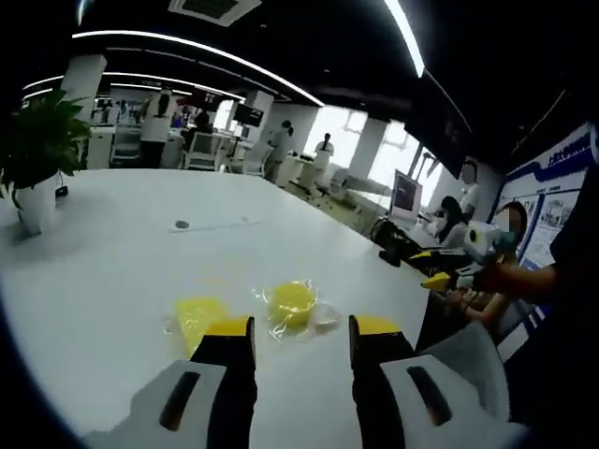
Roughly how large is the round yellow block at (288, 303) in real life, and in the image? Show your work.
Real size ≈ 7.0 cm
Edge pixels: (270, 298), (311, 310)
Size in the image = sqrt((311 - 270)^2 + (310 - 298)^2) = 43 px
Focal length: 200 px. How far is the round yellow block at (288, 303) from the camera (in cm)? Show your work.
Depth = focal length * real size / size in the image = 200 * 7.0 / 43 = 32.6 cm
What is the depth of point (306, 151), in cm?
567.6
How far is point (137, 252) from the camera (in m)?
0.296
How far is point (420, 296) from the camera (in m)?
0.533
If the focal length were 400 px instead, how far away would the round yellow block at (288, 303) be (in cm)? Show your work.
Depth = focal length * real size / size in the image = 400 * 7.0 / 43 = 65.1 cm
